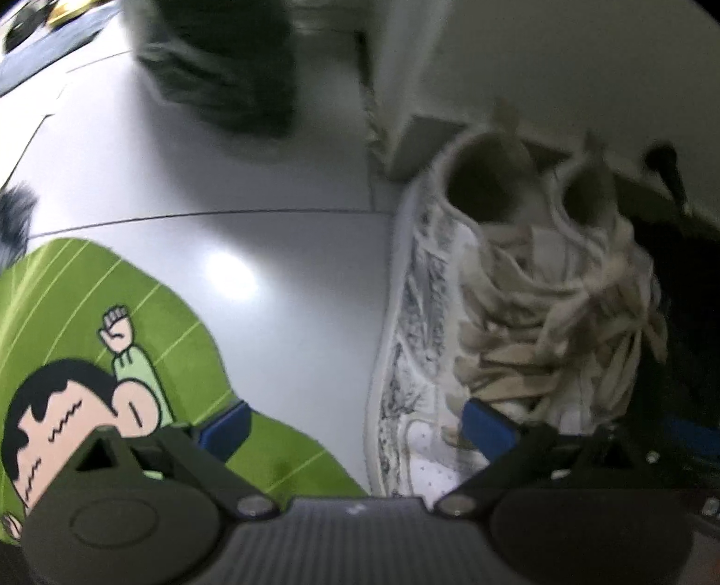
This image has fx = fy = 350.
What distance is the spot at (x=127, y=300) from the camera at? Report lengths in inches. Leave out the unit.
7.8

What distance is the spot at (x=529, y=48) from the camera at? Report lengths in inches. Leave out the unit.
5.9

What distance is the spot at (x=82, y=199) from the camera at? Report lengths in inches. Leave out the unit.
8.5

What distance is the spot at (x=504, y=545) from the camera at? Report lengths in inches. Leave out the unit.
1.6

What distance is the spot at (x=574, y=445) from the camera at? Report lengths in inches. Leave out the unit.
3.1

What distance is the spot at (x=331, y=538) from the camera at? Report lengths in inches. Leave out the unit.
1.8

